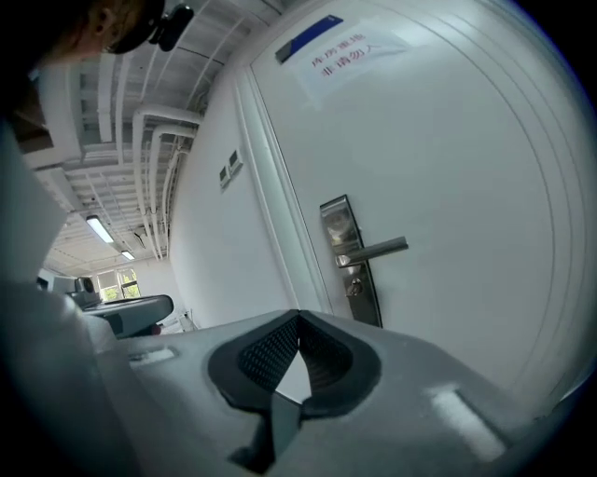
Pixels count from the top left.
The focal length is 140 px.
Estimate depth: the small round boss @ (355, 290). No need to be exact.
0.30m
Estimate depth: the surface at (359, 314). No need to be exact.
0.30m
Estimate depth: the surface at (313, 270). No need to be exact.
0.37m
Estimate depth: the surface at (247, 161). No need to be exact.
0.47m
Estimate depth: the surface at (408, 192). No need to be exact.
0.22m
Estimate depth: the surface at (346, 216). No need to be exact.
0.29m
